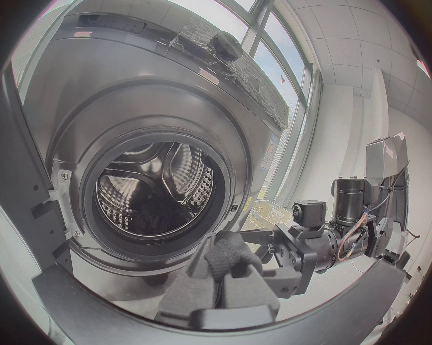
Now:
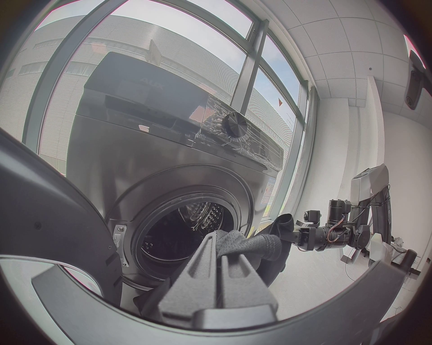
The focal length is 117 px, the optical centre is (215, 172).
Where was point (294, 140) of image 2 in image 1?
[295, 121]
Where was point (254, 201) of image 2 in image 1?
[252, 160]
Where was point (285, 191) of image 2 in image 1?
[282, 174]
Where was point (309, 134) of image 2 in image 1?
[311, 118]
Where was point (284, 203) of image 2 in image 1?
[281, 186]
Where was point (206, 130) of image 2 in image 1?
[185, 38]
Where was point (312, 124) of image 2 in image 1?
[314, 109]
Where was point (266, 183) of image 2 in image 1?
[268, 140]
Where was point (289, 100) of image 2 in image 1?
[292, 79]
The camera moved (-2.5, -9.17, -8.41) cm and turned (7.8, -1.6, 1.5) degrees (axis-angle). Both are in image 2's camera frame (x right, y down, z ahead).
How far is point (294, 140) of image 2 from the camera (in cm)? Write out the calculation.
Match in image 1: (295, 121)
Lens distortion: too large to triangulate
Estimated depth ≈ 177.7 cm
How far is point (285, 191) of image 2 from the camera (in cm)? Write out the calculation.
Match in image 1: (282, 174)
Lens distortion: too large to triangulate
Estimated depth ≈ 184.7 cm
